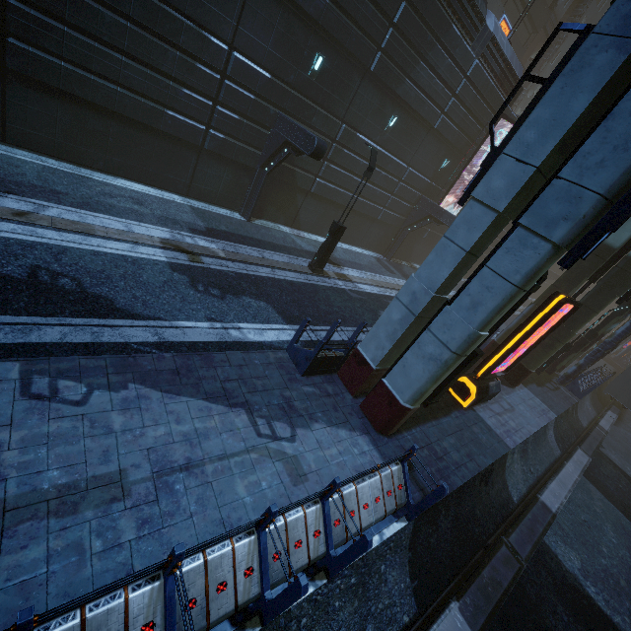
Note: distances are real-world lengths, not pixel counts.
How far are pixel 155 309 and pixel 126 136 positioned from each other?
8.44 m

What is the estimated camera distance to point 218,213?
1478cm

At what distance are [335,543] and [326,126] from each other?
53.9 feet

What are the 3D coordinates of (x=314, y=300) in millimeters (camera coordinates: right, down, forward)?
(-58, -604, 12477)

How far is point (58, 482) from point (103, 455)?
59 cm

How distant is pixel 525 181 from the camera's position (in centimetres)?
586

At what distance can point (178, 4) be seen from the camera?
1035 cm

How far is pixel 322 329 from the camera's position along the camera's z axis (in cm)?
1100

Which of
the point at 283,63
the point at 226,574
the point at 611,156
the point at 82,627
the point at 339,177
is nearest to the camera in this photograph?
the point at 82,627

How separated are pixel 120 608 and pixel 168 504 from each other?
154 cm

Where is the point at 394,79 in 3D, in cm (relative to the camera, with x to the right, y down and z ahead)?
(388, -1154, 1541)

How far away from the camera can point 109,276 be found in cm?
796

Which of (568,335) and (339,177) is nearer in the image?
(568,335)

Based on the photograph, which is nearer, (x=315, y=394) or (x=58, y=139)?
(x=315, y=394)

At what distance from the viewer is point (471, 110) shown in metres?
19.1

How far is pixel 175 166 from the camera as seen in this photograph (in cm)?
1345

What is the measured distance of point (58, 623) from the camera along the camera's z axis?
293cm

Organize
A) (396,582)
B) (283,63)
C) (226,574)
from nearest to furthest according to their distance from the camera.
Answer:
(226,574)
(396,582)
(283,63)

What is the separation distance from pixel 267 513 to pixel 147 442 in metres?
2.51

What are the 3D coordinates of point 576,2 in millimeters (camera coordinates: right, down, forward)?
(28232, -33889, 34156)

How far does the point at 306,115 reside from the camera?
571 inches

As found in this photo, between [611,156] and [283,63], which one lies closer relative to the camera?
[611,156]

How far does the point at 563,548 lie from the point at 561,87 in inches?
493
